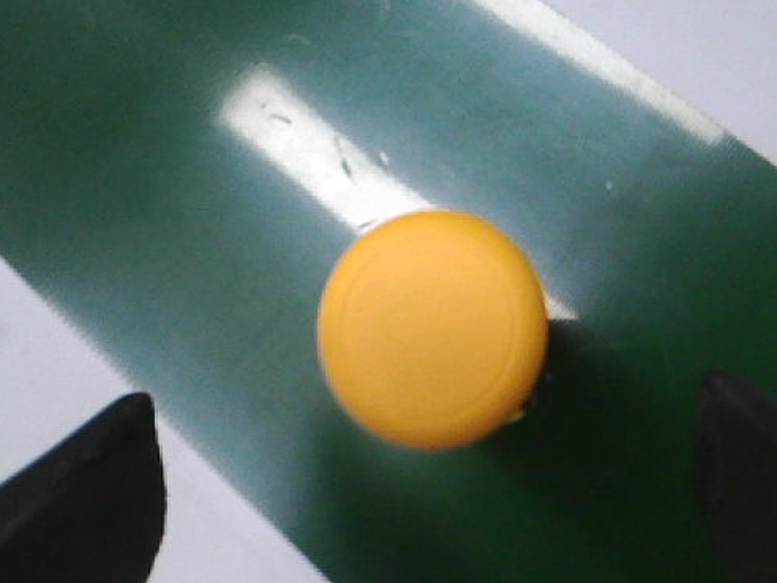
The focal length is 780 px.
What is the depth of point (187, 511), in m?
0.275
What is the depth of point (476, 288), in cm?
12.3
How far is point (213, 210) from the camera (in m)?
0.213
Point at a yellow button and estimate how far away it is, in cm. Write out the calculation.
Position in the image: (433, 326)
Endpoints: (432, 210), (432, 449)
Size in pixels = 449 - 210 = 239 px
Physical size: about 3.9 cm
Distance from the camera = focal length * physical size / size in pixels = 780 * 3.9 / 239 = 12.7 cm
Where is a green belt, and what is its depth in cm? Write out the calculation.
Position in the image: (111, 108)
Endpoints: (221, 470), (544, 11)
Size in pixels = sqrt((544 - 221)^2 + (470 - 11)^2) = 561 px
Physical size: about 14.8 cm
Distance from the camera = focal length * physical size / size in pixels = 780 * 14.8 / 561 = 20.6 cm
